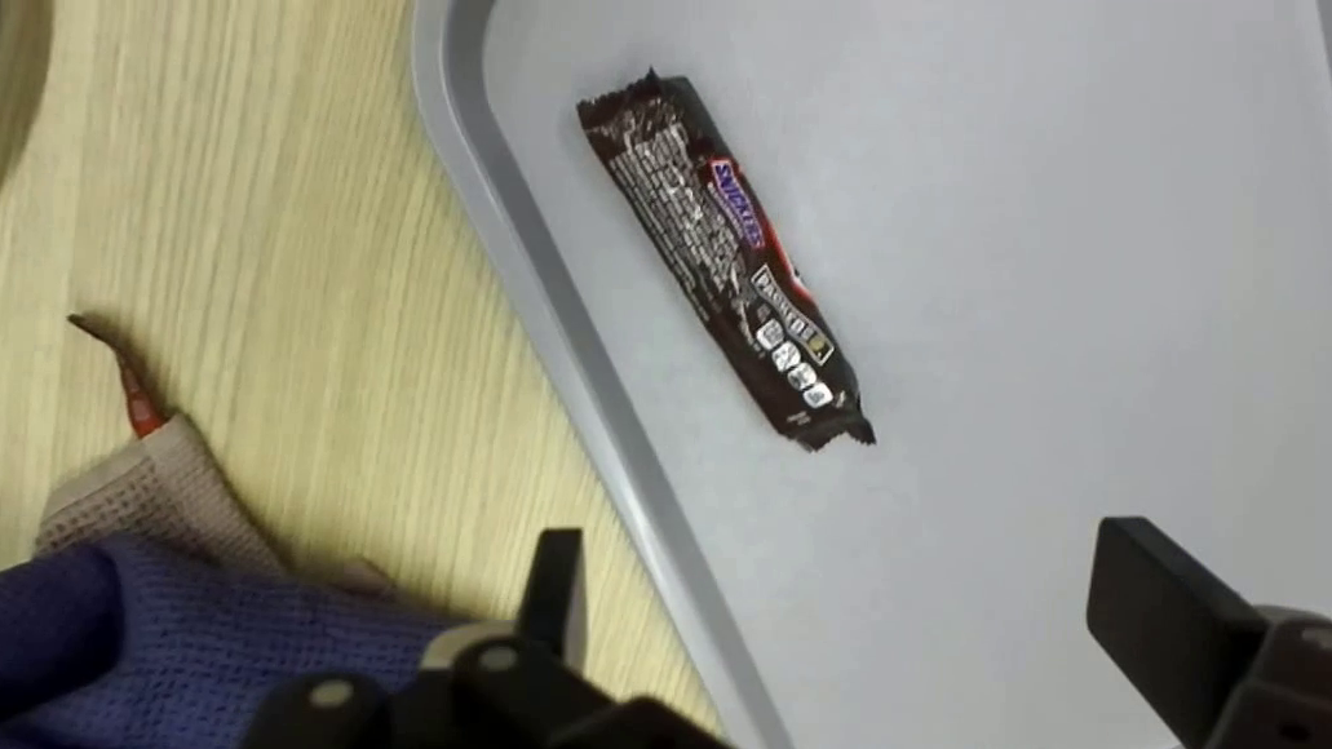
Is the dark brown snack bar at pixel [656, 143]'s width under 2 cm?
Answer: no
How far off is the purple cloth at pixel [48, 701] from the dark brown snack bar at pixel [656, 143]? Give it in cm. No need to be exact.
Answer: 24 cm
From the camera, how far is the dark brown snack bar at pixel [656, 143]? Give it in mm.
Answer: 281 mm
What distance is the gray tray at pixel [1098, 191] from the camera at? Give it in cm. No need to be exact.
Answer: 32 cm
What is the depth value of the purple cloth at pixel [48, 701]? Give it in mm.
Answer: 277 mm
